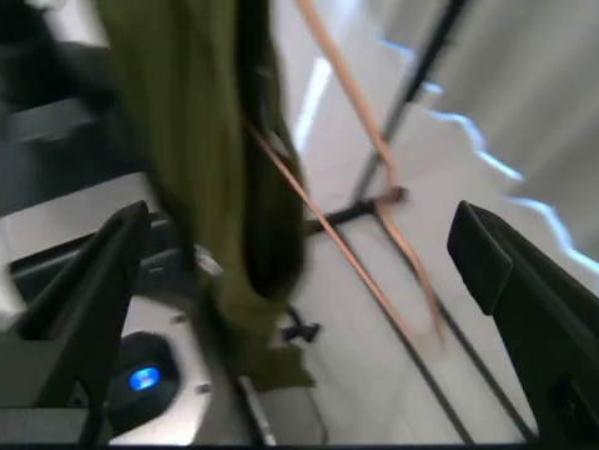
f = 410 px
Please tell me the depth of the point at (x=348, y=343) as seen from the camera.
Approximately 103.5 centimetres

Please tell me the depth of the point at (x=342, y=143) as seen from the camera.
Approximately 136.9 centimetres

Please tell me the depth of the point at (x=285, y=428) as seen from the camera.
Approximately 91.4 centimetres

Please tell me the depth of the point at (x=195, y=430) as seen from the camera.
Approximately 30.0 centimetres

